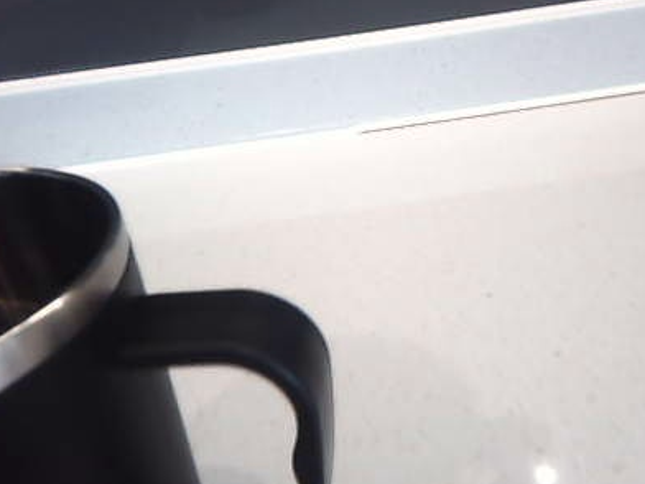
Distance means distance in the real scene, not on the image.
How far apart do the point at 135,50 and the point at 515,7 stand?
9.18 inches

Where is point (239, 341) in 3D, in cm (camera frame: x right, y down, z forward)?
(-1.3, 1.5, 11.7)

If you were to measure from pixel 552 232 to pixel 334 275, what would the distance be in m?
0.100

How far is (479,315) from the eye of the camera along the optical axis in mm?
283

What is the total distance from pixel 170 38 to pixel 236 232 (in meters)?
0.152

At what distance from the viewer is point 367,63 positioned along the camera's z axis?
0.450 m

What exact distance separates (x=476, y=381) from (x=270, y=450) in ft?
0.236

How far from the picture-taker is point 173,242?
0.371 meters

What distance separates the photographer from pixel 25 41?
45.2 cm

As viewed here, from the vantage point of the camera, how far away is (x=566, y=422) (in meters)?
0.227

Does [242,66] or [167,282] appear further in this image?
[242,66]

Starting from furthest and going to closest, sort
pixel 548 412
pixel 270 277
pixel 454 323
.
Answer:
pixel 270 277, pixel 454 323, pixel 548 412

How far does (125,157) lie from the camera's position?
0.469 m

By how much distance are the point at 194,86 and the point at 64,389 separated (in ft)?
1.197

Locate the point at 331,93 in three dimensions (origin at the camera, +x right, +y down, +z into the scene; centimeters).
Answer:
(0.6, -9.1, 45.7)

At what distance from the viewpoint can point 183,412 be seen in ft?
0.844

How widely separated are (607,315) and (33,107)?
1.135ft

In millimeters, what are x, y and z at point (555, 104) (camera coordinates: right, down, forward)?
(148, -87, 470)

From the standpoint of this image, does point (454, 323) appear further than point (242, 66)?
No

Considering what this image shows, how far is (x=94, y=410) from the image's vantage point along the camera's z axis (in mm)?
113

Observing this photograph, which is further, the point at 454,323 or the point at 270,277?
the point at 270,277

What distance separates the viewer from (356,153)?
44.1cm

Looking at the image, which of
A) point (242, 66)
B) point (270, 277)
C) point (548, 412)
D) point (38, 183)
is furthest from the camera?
point (242, 66)
